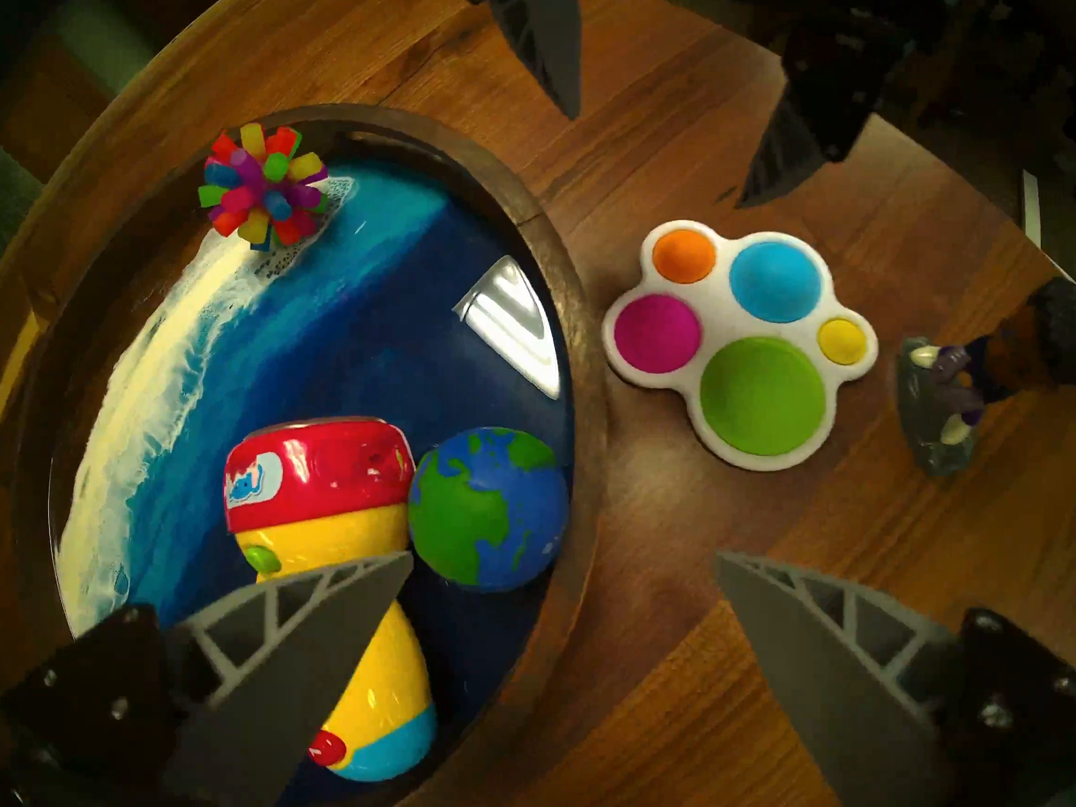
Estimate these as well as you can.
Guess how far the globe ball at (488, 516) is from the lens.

Roughly 0.151 metres.

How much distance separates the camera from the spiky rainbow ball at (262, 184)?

Its depth is about 0.216 metres.

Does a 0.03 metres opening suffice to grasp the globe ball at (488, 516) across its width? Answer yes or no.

No.

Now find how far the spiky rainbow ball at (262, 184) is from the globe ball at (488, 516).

Somewhere around 0.223 metres.

